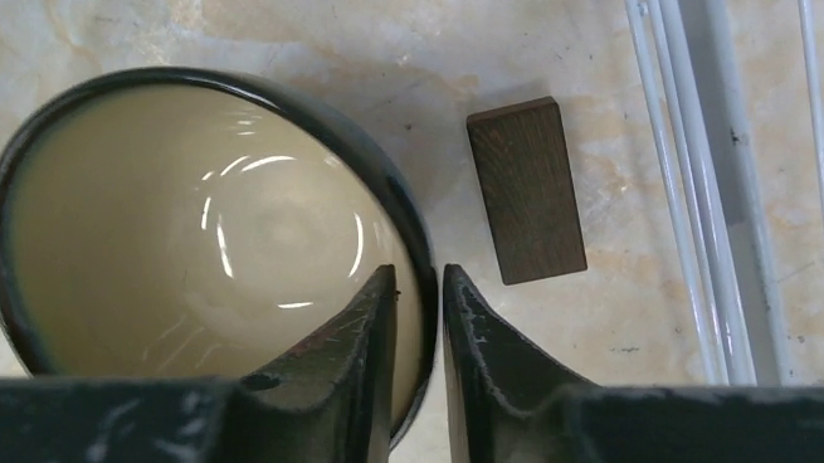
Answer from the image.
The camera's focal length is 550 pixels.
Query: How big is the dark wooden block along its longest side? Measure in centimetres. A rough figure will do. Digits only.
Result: 6
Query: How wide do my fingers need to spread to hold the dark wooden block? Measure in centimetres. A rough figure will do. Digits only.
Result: 3
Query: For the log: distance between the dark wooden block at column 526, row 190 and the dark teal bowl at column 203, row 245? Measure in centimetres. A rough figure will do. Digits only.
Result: 11
